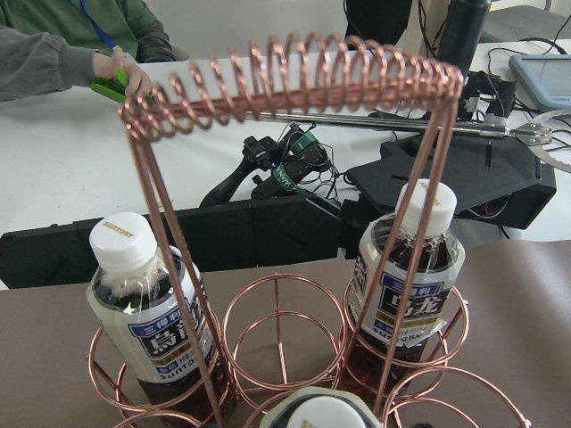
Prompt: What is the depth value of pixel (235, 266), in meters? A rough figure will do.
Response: Around 0.51 m

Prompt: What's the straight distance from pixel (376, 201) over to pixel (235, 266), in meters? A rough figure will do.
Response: Around 0.19 m

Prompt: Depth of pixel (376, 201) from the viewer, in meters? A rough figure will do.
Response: Around 0.49 m

